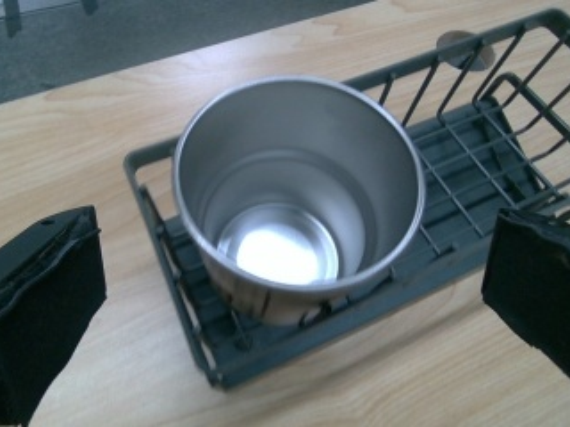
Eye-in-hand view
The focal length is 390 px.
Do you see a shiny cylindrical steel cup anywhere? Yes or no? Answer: Yes.
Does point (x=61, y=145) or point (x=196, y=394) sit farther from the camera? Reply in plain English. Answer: Point (x=61, y=145) is further away.
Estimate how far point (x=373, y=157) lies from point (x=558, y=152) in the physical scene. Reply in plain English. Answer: Around 22.6cm, point to point.
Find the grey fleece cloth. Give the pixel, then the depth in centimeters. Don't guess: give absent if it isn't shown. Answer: absent
